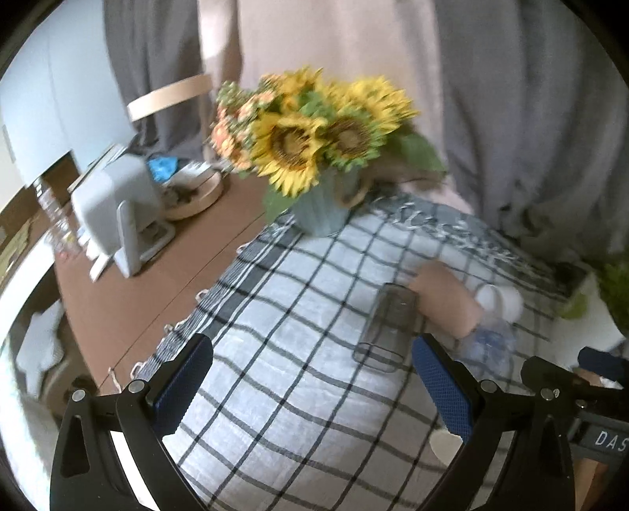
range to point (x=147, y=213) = 35.1 centimeters
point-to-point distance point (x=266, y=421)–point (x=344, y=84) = 42.8 centimeters
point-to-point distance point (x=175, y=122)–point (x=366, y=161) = 67.3 centimeters
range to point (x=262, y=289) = 35.3 centimeters
